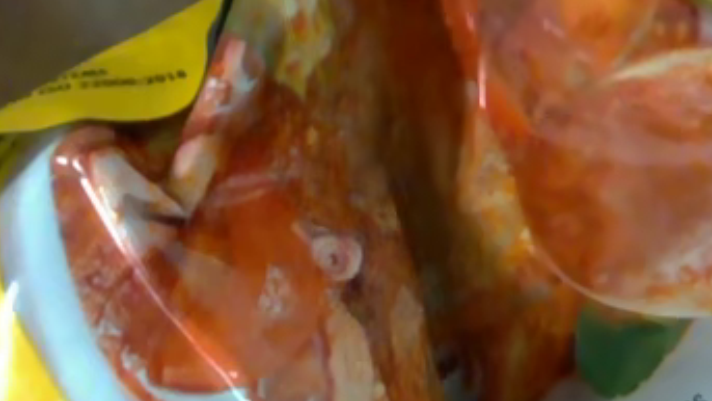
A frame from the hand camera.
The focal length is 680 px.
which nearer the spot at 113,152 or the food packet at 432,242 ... spot at 113,152
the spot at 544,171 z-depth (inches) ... 3.4
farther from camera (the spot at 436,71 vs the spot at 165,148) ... spot at 436,71
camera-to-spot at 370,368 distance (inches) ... 2.6
